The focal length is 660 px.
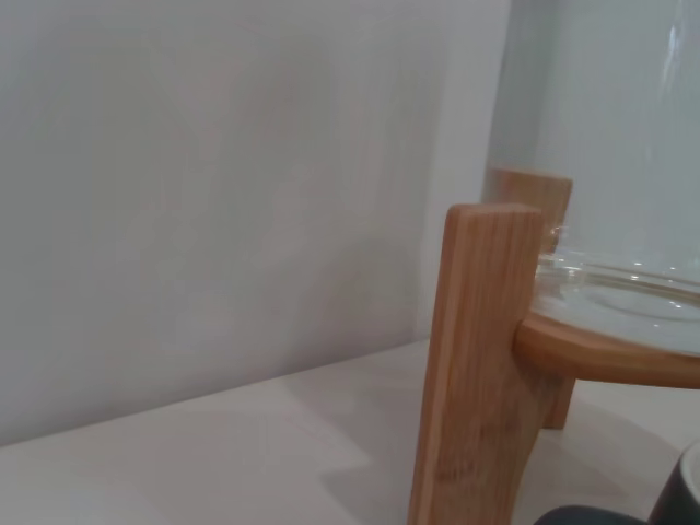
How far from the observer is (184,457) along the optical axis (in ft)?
1.045

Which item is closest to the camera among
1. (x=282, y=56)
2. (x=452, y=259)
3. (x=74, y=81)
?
(x=452, y=259)

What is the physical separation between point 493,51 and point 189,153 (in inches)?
8.86

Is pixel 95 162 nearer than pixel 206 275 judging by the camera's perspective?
Yes

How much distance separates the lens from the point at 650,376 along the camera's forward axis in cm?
22.1

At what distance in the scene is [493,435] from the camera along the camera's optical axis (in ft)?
0.821

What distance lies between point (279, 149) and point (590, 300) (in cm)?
18.3

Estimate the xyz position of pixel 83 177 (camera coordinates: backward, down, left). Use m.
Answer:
(-0.308, -0.040, 0.119)

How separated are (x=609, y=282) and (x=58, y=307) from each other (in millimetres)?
252

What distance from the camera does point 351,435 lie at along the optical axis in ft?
1.149

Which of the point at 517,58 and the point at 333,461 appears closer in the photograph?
the point at 517,58

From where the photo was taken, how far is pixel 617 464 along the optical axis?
0.351 m

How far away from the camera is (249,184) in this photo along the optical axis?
0.362 meters

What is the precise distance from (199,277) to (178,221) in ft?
0.115

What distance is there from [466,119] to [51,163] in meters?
0.266

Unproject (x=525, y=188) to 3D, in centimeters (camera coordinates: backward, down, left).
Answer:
(-26.8, -3.1, -7.3)

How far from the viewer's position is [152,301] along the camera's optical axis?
350mm

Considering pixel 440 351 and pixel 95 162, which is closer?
pixel 440 351

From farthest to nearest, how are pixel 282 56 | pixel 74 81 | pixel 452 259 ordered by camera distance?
pixel 282 56 > pixel 74 81 > pixel 452 259

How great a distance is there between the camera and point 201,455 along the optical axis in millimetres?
321

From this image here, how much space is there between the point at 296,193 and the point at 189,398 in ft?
0.438

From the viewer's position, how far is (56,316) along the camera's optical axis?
1.058 ft

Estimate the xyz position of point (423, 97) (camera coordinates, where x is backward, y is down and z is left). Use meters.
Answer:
(-0.419, -0.105, -0.051)
